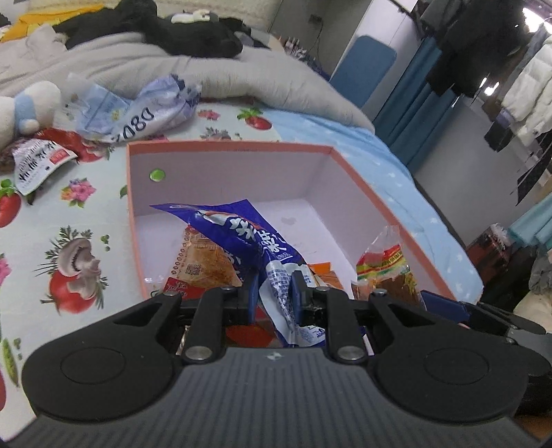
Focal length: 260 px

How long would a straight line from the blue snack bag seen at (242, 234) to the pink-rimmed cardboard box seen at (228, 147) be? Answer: 19.5 centimetres
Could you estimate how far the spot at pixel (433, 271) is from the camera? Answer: 27.1 centimetres
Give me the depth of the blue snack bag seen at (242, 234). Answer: 14.4 centimetres
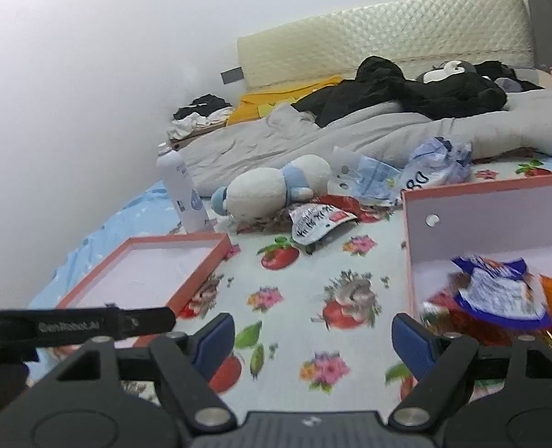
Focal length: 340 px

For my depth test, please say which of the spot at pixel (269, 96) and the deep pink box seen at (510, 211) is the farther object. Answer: The spot at pixel (269, 96)
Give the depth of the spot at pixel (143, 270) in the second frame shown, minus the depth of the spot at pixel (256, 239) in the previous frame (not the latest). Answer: 55.2 centimetres
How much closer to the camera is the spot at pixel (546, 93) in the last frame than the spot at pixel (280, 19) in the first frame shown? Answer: 71.6 centimetres
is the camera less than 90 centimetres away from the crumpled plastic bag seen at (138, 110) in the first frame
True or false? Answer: True
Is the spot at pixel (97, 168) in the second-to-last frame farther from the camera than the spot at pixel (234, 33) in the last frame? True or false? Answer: False
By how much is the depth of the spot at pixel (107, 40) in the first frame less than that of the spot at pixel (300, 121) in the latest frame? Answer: 65.4 centimetres
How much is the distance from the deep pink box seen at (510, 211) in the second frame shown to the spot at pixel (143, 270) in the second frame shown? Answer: 69.5 centimetres
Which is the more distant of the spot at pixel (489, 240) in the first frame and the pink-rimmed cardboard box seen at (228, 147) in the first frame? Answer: The spot at pixel (489, 240) in the first frame
